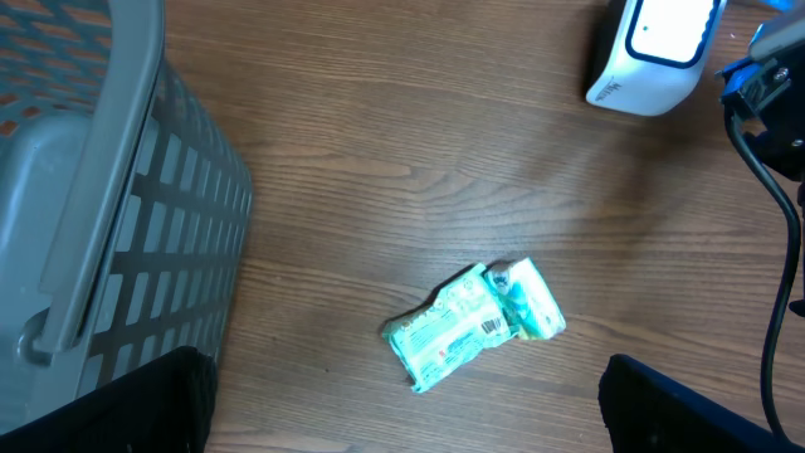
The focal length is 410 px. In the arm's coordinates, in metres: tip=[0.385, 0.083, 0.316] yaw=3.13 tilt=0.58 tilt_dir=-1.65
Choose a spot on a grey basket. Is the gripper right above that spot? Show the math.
Grey basket: pixel (127, 180)
Where the gripper would land: (387, 298)
Error right in the image ~ -0.103 m
Error up in the image ~ 0.057 m
Image right, in the arm's axes = (cos(yaw), sin(yaw)) = (cos(3.13), sin(3.13)) = (-1.000, 0.012)
Image up, in the arm's axes = (-sin(yaw), cos(yaw)) = (-0.012, -1.000)
Move = error right * image right + error up * image up = -0.103 * (-1.000, 0.012) + 0.057 * (-0.012, -1.000) = (0.102, -0.058) m
New position = tip + move = (0.385, 0.083) + (0.102, -0.058) = (0.487, 0.025) m
Length of the move = sqrt(0.102**2 + (-0.058)**2) = 0.117 m
Lined up (within 0.02 m)? 0.117 >= 0.02, so no
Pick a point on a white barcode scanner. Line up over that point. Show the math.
White barcode scanner: pixel (655, 32)
Where the gripper would land: (387, 298)
Error right in the image ~ 0.244 m
Error up in the image ~ 0.249 m
Image right, in the arm's axes = (cos(yaw), sin(yaw)) = (cos(3.13), sin(3.13)) = (-1.000, 0.012)
Image up, in the arm's axes = (-sin(yaw), cos(yaw)) = (-0.012, -1.000)
Move = error right * image right + error up * image up = 0.244 * (-1.000, 0.012) + 0.249 * (-0.012, -1.000) = (-0.247, -0.246) m
New position = tip + move = (0.385, 0.083) + (-0.247, -0.246) = (0.138, -0.163) m
Length of the move = sqrt((-0.247)**2 + (-0.246)**2) = 0.349 m
Lined up already (within 0.02 m)? 0.349 >= 0.02, so no
